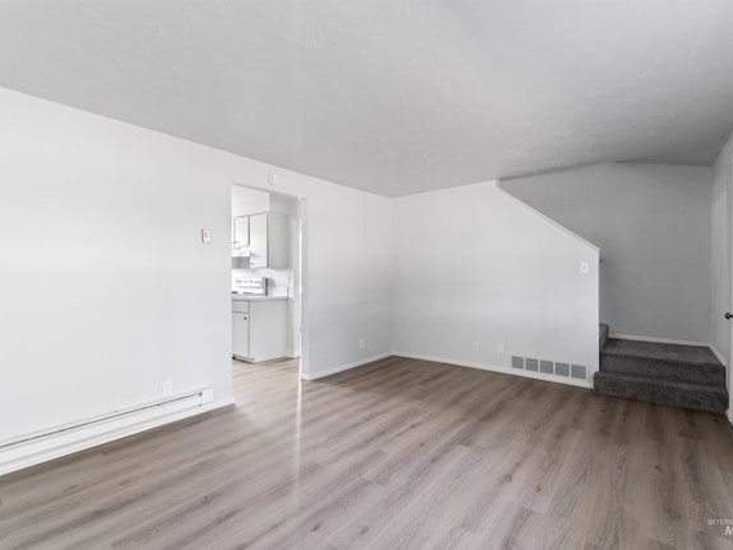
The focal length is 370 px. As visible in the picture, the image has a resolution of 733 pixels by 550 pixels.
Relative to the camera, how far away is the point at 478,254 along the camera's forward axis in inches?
197

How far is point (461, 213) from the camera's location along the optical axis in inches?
201

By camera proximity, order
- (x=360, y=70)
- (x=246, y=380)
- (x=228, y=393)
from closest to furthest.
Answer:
(x=360, y=70) < (x=228, y=393) < (x=246, y=380)

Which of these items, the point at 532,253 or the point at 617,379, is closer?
the point at 617,379

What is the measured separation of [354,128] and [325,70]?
0.87m

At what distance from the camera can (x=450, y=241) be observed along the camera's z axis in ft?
17.1

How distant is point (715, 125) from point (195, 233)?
14.6 feet

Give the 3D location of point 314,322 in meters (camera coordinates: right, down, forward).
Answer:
(-0.64, 0.58, 4.55)

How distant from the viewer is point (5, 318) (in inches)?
91.2

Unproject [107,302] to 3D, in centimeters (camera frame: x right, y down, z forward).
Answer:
(-195, 20, 276)

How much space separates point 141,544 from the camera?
1.74 m

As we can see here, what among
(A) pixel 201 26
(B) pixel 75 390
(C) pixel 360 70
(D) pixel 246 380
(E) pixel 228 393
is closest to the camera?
(A) pixel 201 26

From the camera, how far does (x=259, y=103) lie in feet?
8.39

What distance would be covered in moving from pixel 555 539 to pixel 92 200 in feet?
11.7

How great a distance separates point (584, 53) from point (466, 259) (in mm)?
3218

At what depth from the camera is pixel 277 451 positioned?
2667 millimetres

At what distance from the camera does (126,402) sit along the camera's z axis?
2.85 metres

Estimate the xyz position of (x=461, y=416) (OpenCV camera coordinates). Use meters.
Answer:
(0.85, 1.27, 3.35)

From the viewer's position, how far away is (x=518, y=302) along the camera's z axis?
15.5 ft

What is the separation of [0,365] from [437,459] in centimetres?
290

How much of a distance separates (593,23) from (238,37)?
5.63ft

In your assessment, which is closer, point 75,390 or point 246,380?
point 75,390
